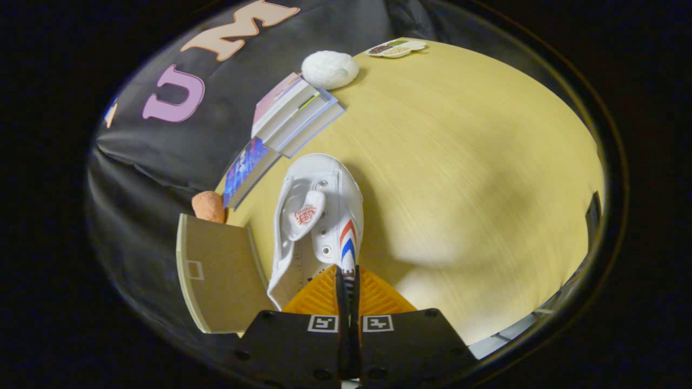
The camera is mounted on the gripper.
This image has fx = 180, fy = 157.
What's the distance between the wooden table near <459, 162> and the spot at pixel <375, 168>?
4.2 inches.
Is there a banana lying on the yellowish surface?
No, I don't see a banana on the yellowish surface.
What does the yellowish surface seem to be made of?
It looks like wood or a wood-like laminate, judging by its faint grain.
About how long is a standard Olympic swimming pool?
A standard Olympic swimming pool is 50 metres long.
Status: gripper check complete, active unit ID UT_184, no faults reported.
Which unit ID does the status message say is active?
The active unit ID is UT_184.
what is distance of the spot at pixel <371, 215> to the camera
8.4 inches.
Determine whether the spot at pixel <375, 168> is positioned farther from the camera than the spot at pixel <453, 140>.
Yes.
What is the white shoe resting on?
The white shoe is resting on the yellowish tabletop-like surface.
How far into the scene is the wooden table near <459, 162>, counting from the camera?
6.6 inches.
